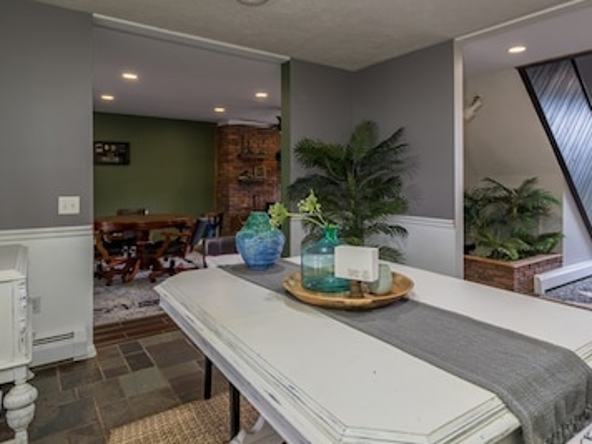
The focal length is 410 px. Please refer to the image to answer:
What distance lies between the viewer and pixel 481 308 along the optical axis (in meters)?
1.43

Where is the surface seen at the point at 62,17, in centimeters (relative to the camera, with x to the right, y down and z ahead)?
(-154, -137, 264)

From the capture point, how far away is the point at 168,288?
5.83 feet

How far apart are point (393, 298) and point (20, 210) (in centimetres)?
243

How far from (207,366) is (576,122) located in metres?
4.95

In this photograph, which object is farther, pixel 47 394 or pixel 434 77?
pixel 434 77

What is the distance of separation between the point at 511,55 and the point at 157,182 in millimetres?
6426

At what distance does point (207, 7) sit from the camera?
258 centimetres

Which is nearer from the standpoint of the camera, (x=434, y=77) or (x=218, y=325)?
(x=218, y=325)

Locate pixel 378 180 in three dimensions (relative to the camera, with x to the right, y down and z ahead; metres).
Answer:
(0.78, -0.41, 3.78)

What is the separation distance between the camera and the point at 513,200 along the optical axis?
15.4 ft

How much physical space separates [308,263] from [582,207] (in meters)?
4.82

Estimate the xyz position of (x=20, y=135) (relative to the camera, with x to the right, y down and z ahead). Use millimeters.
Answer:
(-1730, -562, 2614)

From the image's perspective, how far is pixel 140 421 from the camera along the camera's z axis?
2.25 meters

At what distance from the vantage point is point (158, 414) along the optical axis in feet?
7.56

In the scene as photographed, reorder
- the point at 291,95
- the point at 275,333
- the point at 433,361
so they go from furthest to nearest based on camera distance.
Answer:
the point at 291,95 > the point at 275,333 > the point at 433,361

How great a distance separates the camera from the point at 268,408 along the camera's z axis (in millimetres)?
1020

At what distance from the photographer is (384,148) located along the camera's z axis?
3.68 metres

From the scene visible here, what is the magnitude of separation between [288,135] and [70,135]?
5.93 feet

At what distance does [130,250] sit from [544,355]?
4854 mm

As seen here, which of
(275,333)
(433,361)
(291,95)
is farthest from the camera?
(291,95)

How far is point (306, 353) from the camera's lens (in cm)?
111

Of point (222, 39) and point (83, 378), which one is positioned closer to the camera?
point (83, 378)
